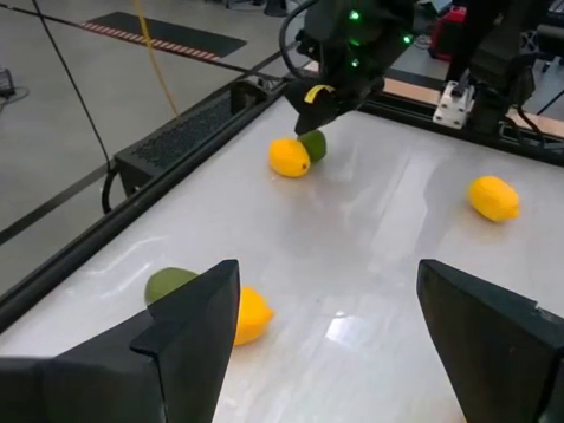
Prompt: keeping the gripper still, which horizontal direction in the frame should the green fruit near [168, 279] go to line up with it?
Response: right

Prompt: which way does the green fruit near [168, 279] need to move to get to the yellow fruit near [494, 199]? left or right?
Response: right

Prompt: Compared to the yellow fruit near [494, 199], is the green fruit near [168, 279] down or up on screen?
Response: down

